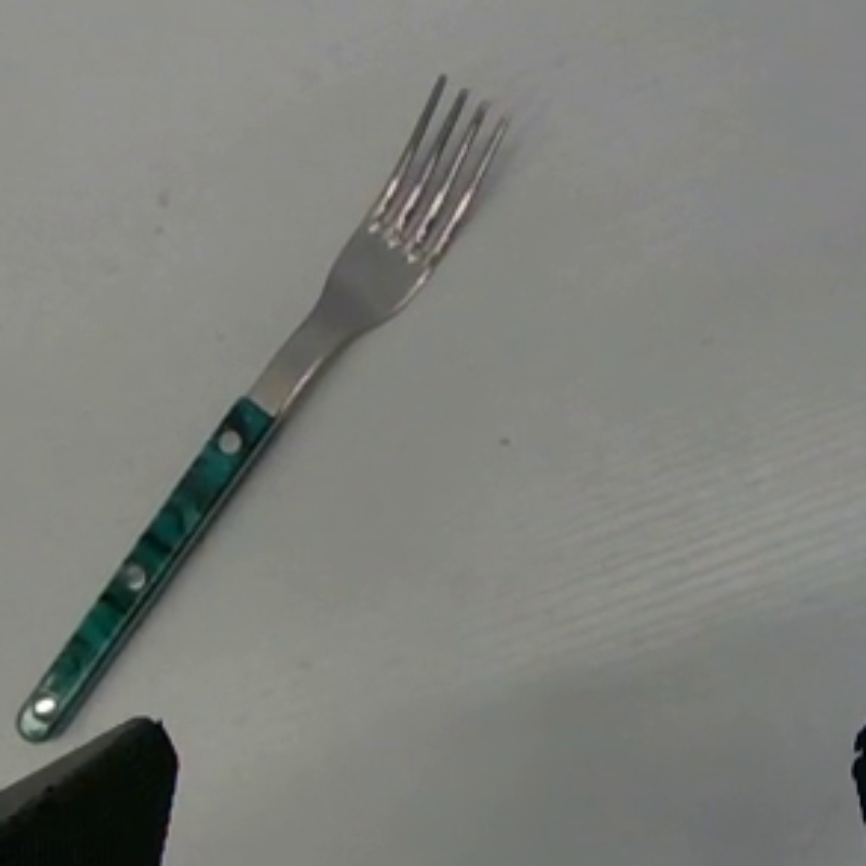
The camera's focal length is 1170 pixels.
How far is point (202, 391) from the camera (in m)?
0.330
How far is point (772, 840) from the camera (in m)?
0.300
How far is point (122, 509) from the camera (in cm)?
33.3
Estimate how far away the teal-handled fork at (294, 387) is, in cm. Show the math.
Actual size ≈ 19.2 cm
Edge pixels: (99, 681), (482, 105)
Size in pixels = √((482 - 99)² + (681 - 105)²) = 692 px
Depth = focal length · actual size / size in pixels = 1170 · 19.2 / 692 = 32.5 cm
